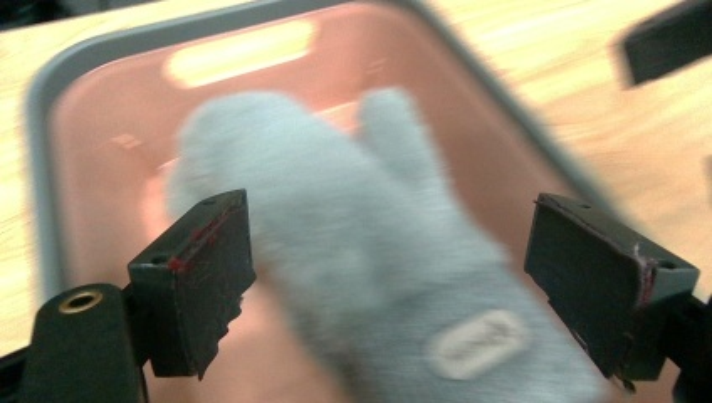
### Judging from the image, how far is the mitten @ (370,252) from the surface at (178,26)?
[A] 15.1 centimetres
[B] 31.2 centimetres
[A]

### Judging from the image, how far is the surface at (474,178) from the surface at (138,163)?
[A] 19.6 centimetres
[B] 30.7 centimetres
[A]

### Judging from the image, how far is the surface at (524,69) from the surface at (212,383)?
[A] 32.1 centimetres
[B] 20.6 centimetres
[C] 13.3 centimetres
[A]

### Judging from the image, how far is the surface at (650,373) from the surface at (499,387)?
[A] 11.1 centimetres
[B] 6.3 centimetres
[B]

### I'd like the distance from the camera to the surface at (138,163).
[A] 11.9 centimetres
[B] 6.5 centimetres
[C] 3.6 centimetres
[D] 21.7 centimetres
[D]

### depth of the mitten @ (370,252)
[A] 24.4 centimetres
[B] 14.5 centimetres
[B]

